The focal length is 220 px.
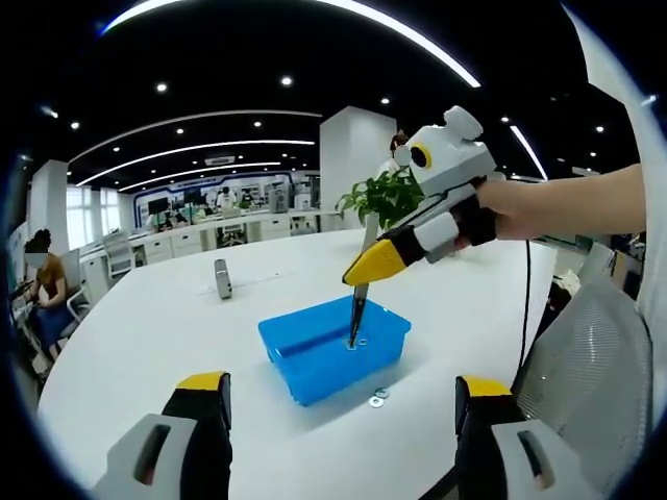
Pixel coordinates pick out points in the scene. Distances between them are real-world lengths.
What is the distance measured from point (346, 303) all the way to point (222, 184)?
556.0cm

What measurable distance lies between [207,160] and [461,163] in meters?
5.919

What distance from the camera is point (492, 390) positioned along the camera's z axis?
0.236 feet

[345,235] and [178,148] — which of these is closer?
[345,235]

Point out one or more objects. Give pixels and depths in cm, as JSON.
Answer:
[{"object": "blue container", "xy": [313, 359], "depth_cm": 27.4}, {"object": "grey metal block", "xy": [222, 277], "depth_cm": 43.3}]

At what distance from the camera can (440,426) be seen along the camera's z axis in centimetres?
16.6

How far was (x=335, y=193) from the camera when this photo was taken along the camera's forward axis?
335.0 centimetres

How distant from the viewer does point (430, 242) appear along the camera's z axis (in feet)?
0.510

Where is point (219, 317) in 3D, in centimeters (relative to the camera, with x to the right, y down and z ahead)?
(-25.0, 9.3, 37.4)

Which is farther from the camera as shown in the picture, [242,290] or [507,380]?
[242,290]

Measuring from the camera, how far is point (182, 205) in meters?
4.198

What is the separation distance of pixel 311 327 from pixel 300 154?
5363 millimetres

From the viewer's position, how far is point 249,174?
4.637 m

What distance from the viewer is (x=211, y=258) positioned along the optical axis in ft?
2.595

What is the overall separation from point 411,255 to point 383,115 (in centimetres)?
365.2

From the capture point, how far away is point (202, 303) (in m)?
0.425

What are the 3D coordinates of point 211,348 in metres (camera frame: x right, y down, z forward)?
(-0.213, 0.124, 0.283)

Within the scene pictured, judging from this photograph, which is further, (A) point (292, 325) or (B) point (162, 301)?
(B) point (162, 301)
